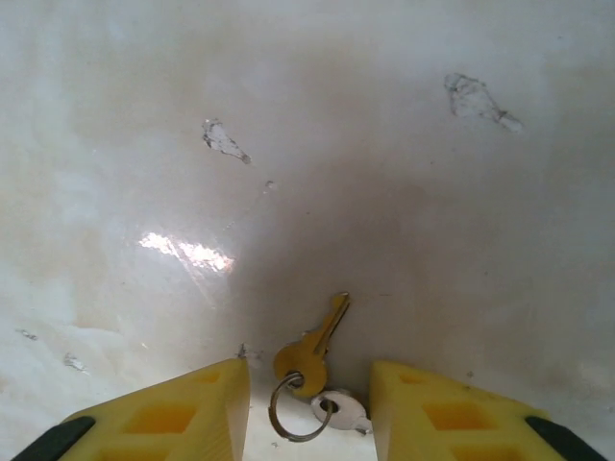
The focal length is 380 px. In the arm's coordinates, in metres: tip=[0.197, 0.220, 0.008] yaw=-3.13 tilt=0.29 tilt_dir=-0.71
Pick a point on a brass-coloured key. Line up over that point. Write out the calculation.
Brass-coloured key: at (313, 344)
Where the gripper would land: (310, 377)
Error right in the image ≈ 0.000 m
Error up in the image ≈ 0.009 m
Image right, in the arm's axes = (cos(yaw), sin(yaw)) = (cos(-3.13), sin(-3.13)) = (-1.000, -0.012)
Image up, in the arm's axes = (-sin(yaw), cos(yaw)) = (0.012, -1.000)
Move = error right * image right + error up * image up = 0.000 * (-1.000, -0.012) + 0.009 * (0.012, -1.000) = (0.000, -0.009) m
Goal = tip + move = (0.197, 0.220) + (0.000, -0.009) = (0.197, 0.211) m
Distance to move = sqrt(0.000^2 + (-0.009)^2) = 0.009 m
Already lined up (within 0.02 m)? 0.009 < 0.02, so yes
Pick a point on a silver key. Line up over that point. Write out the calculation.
Silver key: at (343, 411)
Where the gripper would land: (310, 377)
Error right in the image ≈ 0.008 m
Error up in the image ≈ -0.010 m
Image right, in the arm's axes = (cos(yaw), sin(yaw)) = (cos(-3.13), sin(-3.13)) = (-1.000, -0.012)
Image up, in the arm's axes = (-sin(yaw), cos(yaw)) = (0.012, -1.000)
Move = error right * image right + error up * image up = 0.008 * (-1.000, -0.012) + (-0.010) * (0.012, -1.000) = (-0.008, 0.010) m
Goal = tip + move = (0.197, 0.220) + (-0.008, 0.010) = (0.189, 0.230) m
Distance to move = sqrt((-0.008)^2 + 0.010^2) = 0.013 m
Already lined up (within 0.02 m)? 0.013 < 0.02, so yes
